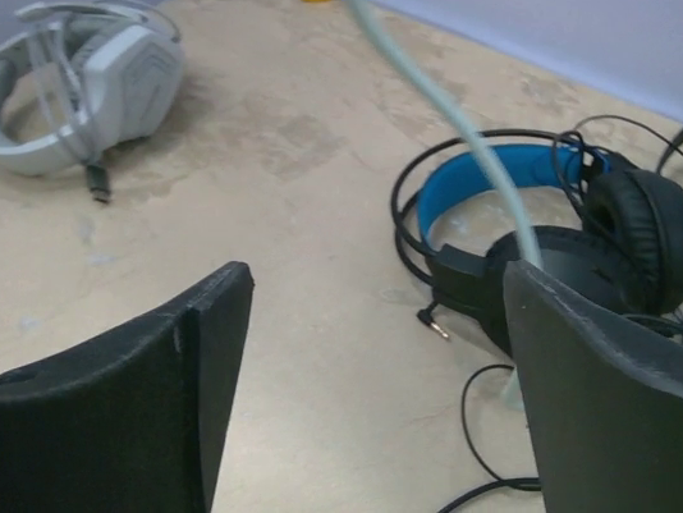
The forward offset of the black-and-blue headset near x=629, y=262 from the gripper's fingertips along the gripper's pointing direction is 0.102 m.
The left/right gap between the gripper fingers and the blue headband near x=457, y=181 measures 0.063 m to the right.
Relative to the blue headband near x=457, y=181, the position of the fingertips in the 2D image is lower.
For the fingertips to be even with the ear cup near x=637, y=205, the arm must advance 0.135 m.
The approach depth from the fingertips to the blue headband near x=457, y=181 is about 0.228 m.
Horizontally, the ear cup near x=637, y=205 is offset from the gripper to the right.
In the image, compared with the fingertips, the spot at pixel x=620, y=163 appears higher.
